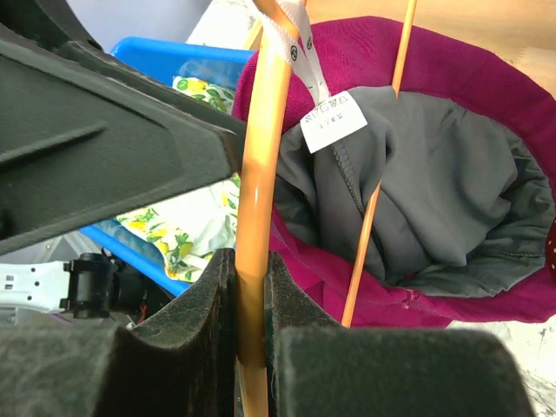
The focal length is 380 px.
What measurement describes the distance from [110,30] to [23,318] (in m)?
0.491

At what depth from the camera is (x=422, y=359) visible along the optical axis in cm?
3.2

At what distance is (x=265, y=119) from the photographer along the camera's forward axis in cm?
10.8

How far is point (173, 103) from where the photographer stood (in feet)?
0.402

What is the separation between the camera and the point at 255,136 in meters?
0.109

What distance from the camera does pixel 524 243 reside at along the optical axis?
0.260 meters

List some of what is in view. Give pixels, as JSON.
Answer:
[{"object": "hanger", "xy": [265, 130]}]

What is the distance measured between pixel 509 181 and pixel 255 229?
8.36 inches

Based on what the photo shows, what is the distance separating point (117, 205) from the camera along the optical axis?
0.099 meters

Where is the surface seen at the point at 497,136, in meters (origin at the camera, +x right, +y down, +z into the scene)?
(0.140, -0.046, 0.245)

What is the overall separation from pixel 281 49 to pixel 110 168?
0.187ft

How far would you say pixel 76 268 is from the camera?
0.485 metres

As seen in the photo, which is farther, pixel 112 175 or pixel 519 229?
pixel 519 229

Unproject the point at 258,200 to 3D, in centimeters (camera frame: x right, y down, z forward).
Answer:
(-0.6, -0.2, 11.1)

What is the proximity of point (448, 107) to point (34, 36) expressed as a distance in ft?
0.728

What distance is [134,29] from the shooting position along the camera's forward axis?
2.228 feet

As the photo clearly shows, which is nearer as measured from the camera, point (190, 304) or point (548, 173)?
point (190, 304)

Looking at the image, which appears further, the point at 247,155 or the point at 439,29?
the point at 439,29
